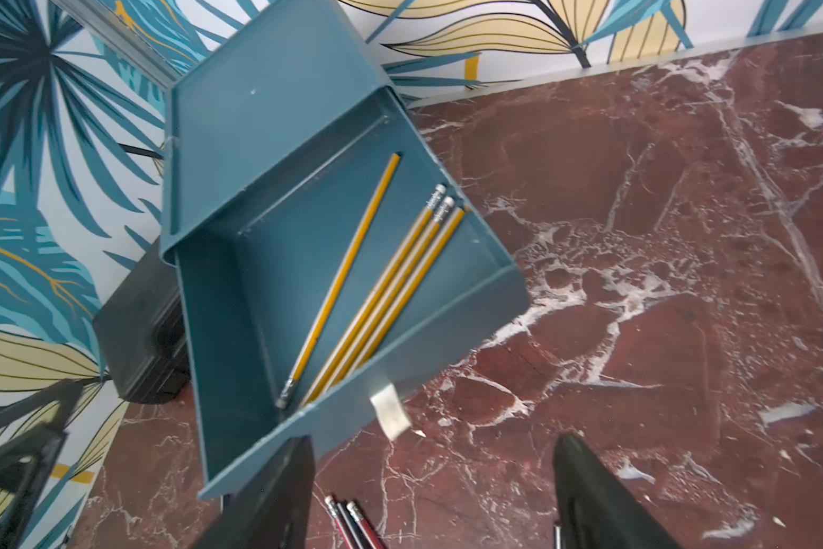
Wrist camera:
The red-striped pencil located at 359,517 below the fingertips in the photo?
yes
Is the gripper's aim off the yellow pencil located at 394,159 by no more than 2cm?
no
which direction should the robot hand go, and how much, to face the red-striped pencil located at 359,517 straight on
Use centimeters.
6.8 left, 27.0 down
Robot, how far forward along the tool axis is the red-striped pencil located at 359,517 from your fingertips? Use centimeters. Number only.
13.3
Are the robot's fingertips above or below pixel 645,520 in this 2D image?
above
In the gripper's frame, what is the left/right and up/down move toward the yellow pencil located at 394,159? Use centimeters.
3.0 left, 2.2 up
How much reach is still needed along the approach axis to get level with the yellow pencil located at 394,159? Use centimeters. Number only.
21.9
